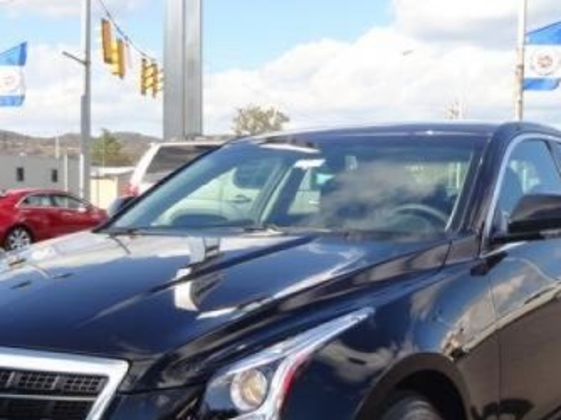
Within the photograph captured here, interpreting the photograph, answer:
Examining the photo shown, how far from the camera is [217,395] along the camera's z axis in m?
2.57

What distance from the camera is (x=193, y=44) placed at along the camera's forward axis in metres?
19.5

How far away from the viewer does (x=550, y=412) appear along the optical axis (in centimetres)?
411

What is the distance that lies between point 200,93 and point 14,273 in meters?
16.7

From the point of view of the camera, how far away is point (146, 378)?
256 centimetres

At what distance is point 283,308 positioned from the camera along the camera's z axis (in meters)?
2.88

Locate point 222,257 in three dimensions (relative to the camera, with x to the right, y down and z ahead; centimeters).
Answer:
(-20, 17, 346)

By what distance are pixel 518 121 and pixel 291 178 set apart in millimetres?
1152

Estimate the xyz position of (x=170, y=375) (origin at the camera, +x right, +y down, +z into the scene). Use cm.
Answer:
(-29, 44, 258)

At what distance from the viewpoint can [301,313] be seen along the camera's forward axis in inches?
113

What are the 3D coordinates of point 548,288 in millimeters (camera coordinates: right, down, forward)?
(1107, 328, 4117)

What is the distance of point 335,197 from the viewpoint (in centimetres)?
418

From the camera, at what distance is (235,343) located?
2.69m

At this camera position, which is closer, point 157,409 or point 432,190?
point 157,409

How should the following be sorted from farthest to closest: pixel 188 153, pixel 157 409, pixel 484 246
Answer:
1. pixel 188 153
2. pixel 484 246
3. pixel 157 409

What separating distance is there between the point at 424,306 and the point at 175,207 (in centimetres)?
171

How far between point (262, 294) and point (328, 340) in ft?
0.97

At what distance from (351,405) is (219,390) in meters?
0.39

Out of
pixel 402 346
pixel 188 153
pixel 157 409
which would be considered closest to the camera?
pixel 157 409

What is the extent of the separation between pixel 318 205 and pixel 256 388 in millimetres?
1653

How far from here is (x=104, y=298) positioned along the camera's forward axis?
3.01 metres

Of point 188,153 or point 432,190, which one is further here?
point 188,153

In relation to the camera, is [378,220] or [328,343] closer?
[328,343]
